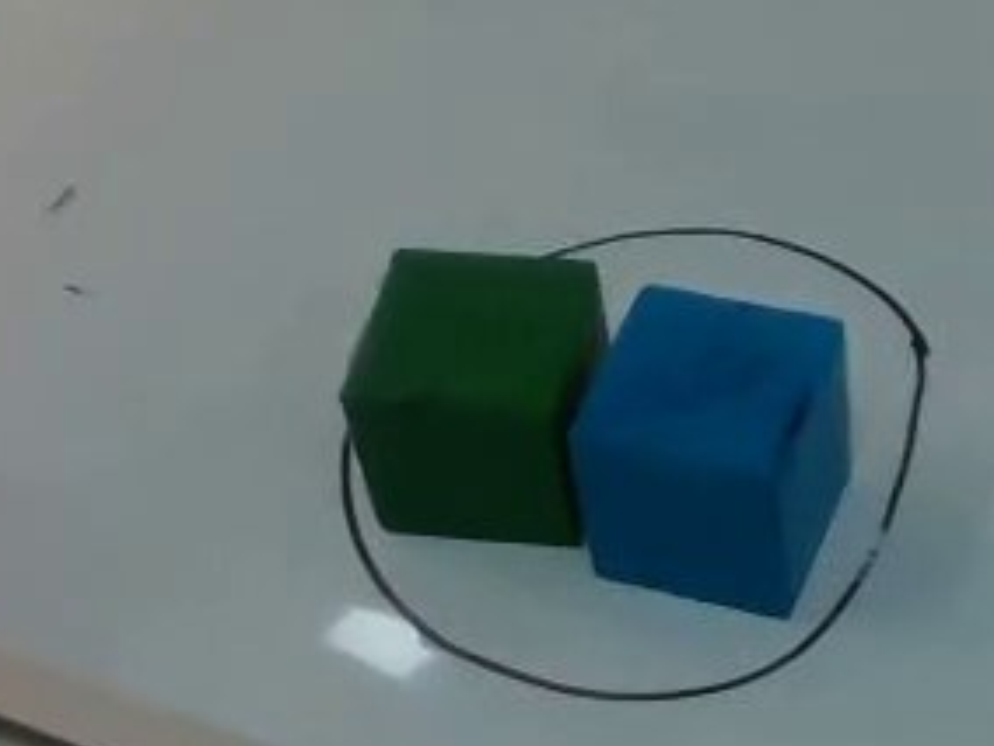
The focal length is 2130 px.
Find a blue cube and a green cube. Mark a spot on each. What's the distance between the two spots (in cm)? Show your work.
Blue cube: at (715, 418), depth ≈ 46.0 cm
Green cube: at (481, 348), depth ≈ 48.3 cm
Gap across the image ≈ 5.6 cm
Depth gap = 48.3 − 46.0 = 2.3 cm
Straight-line distance = √(gap across the image² + depth gap²) = √(5.6² + 2.3²) = 6.1 cm
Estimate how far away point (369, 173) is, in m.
0.611
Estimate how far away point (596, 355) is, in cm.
49.5
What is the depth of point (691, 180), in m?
0.596
